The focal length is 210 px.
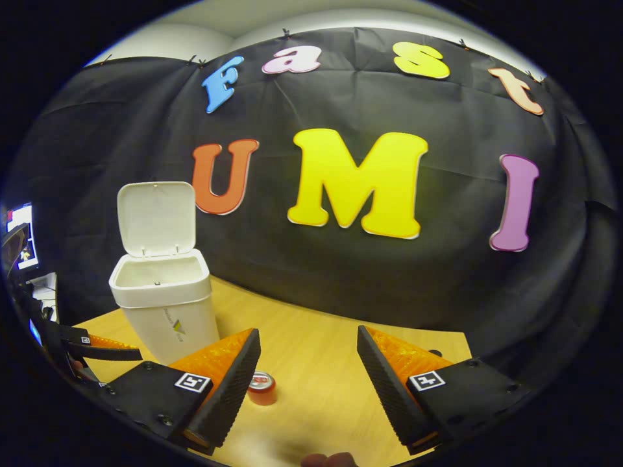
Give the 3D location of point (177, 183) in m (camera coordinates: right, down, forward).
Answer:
(-0.317, -0.137, 0.403)

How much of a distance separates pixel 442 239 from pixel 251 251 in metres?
0.555

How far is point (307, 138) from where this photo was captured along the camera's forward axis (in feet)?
1.675

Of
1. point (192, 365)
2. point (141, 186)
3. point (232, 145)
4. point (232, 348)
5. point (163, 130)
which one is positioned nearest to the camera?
point (192, 365)

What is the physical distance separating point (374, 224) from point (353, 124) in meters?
0.302

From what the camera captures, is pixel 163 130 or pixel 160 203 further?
pixel 163 130

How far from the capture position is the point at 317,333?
549 mm

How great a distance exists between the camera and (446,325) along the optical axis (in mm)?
496

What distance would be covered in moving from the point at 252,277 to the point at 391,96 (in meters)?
0.775

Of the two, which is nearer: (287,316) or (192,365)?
(192,365)

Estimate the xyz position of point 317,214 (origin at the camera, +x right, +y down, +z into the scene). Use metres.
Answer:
(0.014, -0.056, 0.535)

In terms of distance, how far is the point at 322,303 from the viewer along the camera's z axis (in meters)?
0.610

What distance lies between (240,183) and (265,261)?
0.289 m

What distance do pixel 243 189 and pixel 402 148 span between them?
0.471 metres

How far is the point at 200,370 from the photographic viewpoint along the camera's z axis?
0.237 ft

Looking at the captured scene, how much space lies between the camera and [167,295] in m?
0.262

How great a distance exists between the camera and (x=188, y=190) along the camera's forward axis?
42.9 cm

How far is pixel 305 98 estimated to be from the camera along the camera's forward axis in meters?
0.496

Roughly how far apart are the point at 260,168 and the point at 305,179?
0.151 meters

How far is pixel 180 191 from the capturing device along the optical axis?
416 mm

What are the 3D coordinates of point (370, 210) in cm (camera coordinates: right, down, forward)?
(14.3, -6.4, 48.3)

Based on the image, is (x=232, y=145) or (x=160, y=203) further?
(x=232, y=145)

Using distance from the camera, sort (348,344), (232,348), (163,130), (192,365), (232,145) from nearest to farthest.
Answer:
1. (192,365)
2. (232,348)
3. (348,344)
4. (232,145)
5. (163,130)
